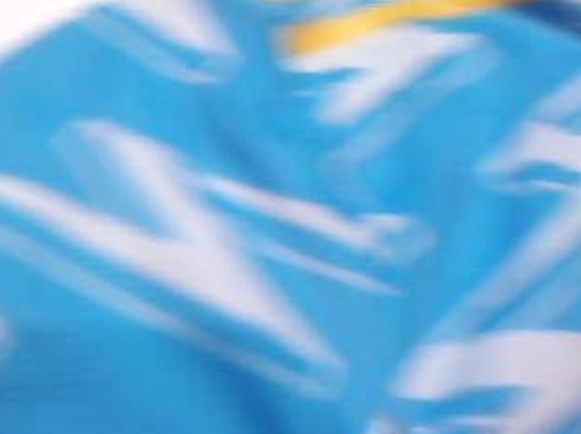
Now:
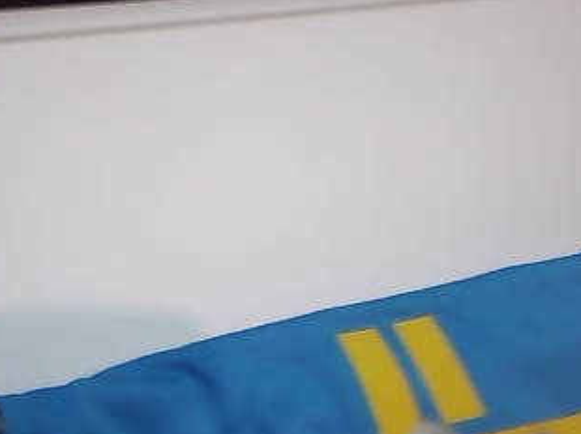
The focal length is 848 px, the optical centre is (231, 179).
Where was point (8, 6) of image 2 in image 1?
out of view
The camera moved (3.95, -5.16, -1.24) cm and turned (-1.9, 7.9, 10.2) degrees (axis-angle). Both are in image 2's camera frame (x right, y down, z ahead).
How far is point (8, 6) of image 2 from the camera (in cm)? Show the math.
In image 1: out of view, so can't triangulate
Estimated depth ≈ 32.9 cm
